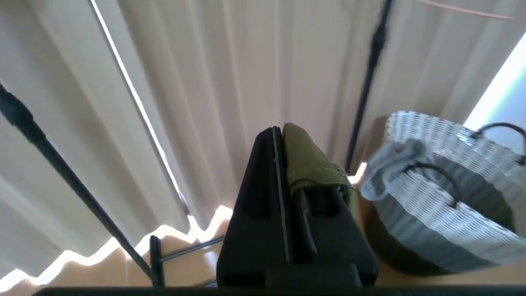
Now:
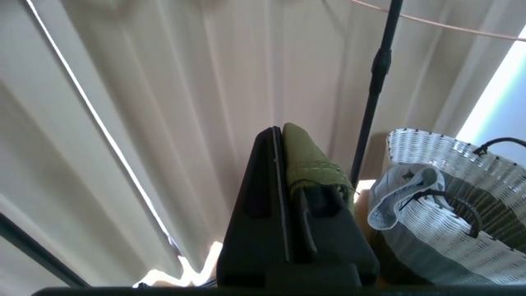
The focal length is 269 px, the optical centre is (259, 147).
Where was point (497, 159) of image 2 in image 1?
[492, 143]
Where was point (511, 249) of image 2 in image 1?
[486, 219]
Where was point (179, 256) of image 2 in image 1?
[188, 215]
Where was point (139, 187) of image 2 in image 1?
[156, 142]
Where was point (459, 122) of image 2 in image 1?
[466, 111]
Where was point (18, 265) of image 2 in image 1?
[52, 202]
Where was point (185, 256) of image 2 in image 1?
[193, 214]
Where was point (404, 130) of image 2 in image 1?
[406, 112]
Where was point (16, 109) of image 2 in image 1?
[59, 61]
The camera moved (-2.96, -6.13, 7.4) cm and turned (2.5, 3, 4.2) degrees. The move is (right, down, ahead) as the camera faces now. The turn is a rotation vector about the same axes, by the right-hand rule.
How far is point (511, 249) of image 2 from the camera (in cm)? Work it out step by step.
Same point in image 1: (486, 219)
Lens distortion: too large to triangulate
Depth by eye ≈ 58.5 cm
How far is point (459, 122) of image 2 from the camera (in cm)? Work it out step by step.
Same point in image 1: (466, 111)
Lens distortion: small
Corrected for the turn = (466, 111) rotated by (-2.5, -3, -4.2) degrees = (441, 110)
Disparity in x = 441 - 459 = -18 px
Pixels from centre = 441 - 259 = 182 px
Depth = (focal length · move right - pixels from centre · move ahead) / disparity = (269 · (-2.96) - 182 · 7.4) / (-18) = (-796.24 - 1346.8) / (-18) = -2143.04 / (-18) = 119.1 cm
